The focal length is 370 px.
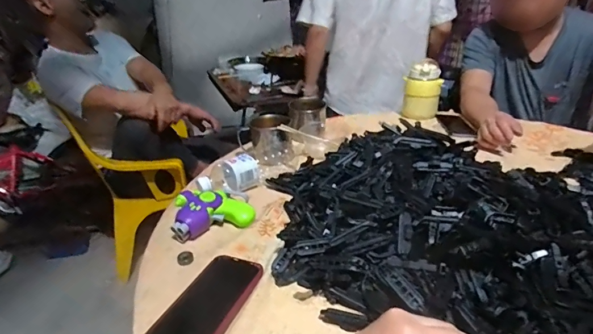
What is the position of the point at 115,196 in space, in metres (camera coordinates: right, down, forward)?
(-0.725, 0.117, 1.487)

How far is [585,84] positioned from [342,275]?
99.9 cm

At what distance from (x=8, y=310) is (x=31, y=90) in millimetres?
1084

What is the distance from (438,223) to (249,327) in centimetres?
26.6

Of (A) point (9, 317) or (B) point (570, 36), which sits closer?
(B) point (570, 36)

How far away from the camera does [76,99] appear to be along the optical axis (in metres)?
1.235

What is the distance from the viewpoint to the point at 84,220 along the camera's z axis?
165.6cm

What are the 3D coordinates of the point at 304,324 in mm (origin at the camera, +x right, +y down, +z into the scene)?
(9, 186, 439)

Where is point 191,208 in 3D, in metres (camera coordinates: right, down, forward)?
(-0.165, 0.064, 0.583)

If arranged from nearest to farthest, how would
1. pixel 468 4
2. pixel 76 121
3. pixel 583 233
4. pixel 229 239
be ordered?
pixel 583 233, pixel 229 239, pixel 76 121, pixel 468 4

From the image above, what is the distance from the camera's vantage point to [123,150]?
1.385 metres

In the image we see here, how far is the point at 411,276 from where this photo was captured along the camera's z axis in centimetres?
45.7

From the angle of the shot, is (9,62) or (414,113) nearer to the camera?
(414,113)

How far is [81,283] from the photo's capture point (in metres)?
1.474

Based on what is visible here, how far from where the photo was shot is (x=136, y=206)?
1.468 m

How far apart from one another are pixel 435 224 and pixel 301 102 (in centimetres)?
52.0

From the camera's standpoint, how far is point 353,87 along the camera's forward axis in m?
1.259

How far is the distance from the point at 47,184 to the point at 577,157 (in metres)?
1.912

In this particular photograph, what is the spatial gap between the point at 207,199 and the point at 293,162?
0.894 ft

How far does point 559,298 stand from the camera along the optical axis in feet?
1.337

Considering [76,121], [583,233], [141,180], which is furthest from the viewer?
[141,180]

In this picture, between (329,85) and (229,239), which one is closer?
(229,239)

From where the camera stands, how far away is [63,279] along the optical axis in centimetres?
149.1
